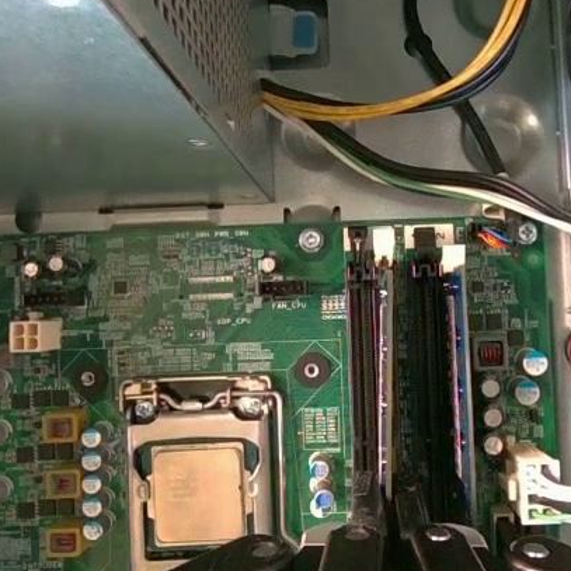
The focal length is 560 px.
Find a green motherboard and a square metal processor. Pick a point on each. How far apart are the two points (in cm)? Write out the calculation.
Green motherboard: pixel (118, 386), depth: about 18.6 cm
Square metal processor: pixel (195, 477), depth: about 18.0 cm
Offset in the image plane: about 4.0 cm
Depth offset = 18.6 - 18.0 = 0.6 cm
Distance = sqrt(offset in the image plane^2 + depth offset^2) = sqrt(4.0^2 + 0.6^2) = 4.0 cm
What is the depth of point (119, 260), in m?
0.19
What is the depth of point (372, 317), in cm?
17.0
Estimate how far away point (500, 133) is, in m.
0.20
